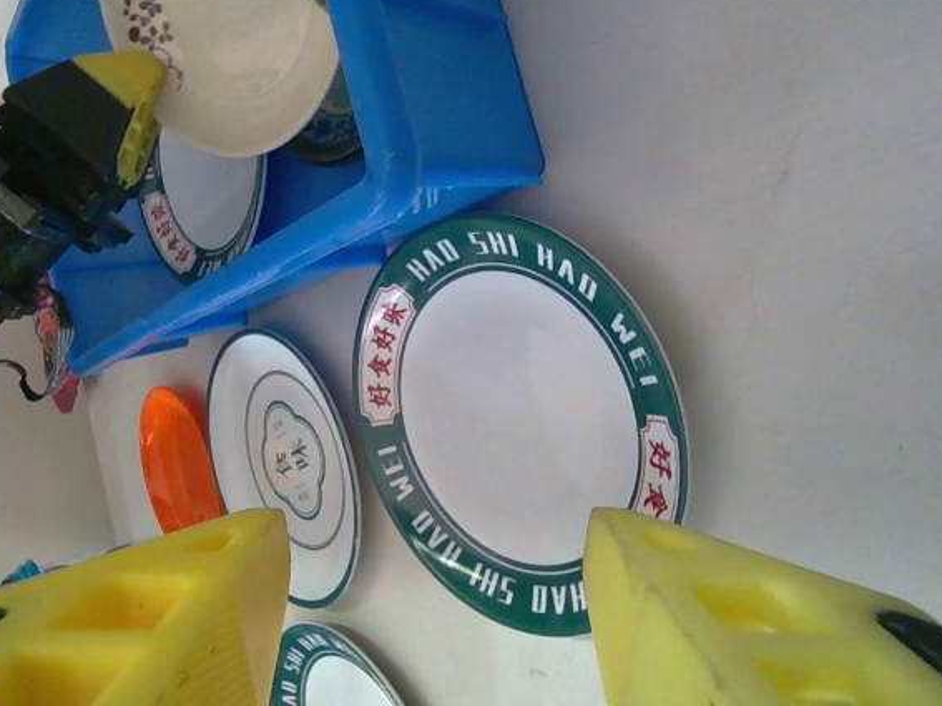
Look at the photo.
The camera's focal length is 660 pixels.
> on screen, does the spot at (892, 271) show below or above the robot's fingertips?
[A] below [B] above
B
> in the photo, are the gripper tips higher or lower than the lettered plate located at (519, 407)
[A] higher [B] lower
B
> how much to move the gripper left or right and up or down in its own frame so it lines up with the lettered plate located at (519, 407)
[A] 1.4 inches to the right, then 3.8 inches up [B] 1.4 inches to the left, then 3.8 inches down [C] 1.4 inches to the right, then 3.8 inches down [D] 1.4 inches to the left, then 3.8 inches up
C
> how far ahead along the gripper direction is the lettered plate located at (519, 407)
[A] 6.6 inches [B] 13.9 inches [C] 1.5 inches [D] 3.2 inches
A
